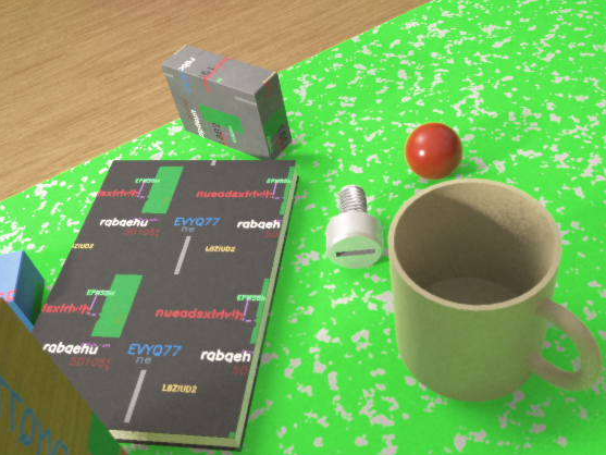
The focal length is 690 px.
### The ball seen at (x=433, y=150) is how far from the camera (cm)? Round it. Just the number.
48

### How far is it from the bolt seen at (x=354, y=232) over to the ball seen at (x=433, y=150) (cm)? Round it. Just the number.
9

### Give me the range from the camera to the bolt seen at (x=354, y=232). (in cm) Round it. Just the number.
44

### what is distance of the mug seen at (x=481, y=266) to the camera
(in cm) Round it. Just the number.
44

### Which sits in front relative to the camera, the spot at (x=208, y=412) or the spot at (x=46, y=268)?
spot at (x=208, y=412)

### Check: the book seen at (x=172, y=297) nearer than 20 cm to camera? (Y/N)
N.

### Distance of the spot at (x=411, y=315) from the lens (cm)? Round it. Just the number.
36

